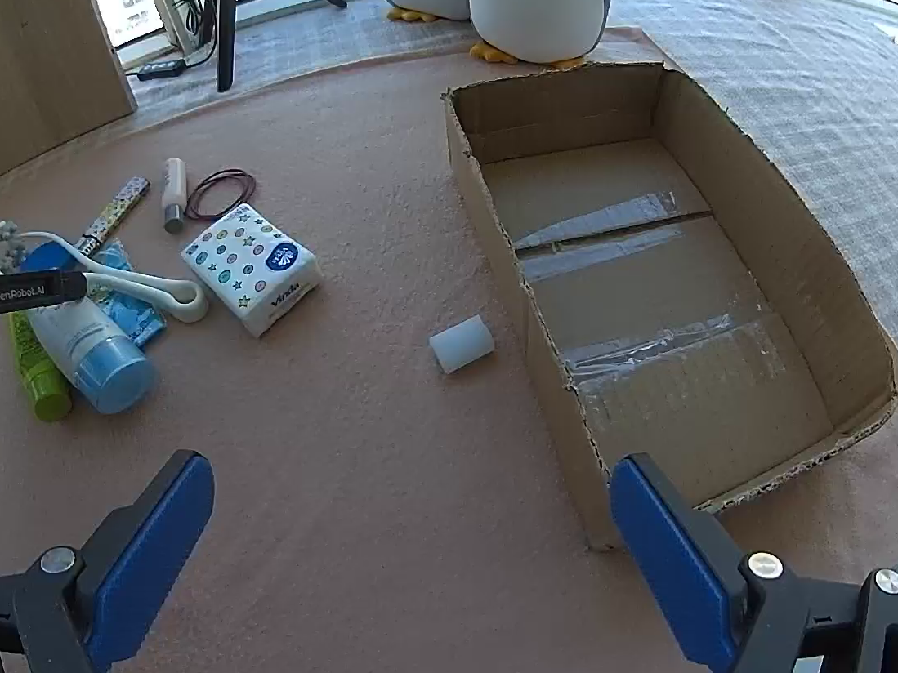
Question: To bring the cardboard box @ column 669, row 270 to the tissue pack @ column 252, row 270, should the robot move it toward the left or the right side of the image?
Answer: left

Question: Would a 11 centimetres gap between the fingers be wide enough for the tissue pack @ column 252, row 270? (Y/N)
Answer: Y

